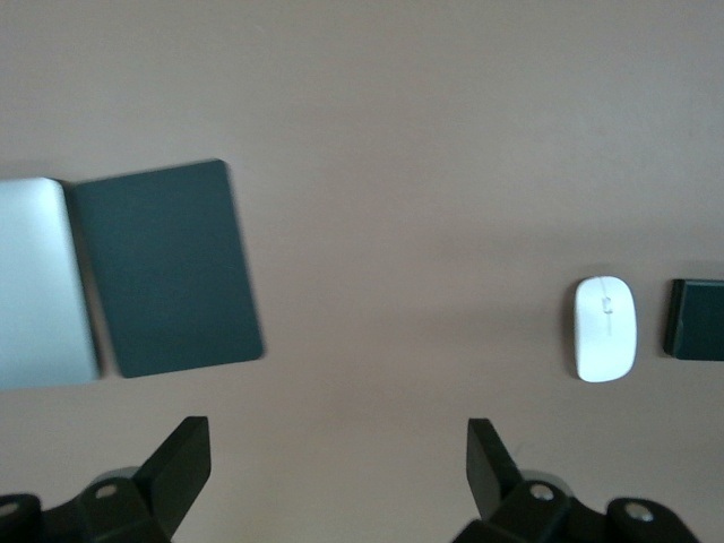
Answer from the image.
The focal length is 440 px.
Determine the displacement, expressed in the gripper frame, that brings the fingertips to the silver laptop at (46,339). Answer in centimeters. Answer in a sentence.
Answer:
The TCP reaches the silver laptop at (46,339) after a tool-frame translation of 32.0 centimeters to the left, 2.9 centimeters down and 28.4 centimeters forward.
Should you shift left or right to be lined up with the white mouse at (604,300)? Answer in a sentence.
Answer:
Horizontally, the white mouse at (604,300) is offset from the gripper to the right.
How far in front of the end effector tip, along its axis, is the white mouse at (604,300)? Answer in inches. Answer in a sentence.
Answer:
The remaining forward travel before the fingers are even with the white mouse at (604,300) is 10.8 inches.
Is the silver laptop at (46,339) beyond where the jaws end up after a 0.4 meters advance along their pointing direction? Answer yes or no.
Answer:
no
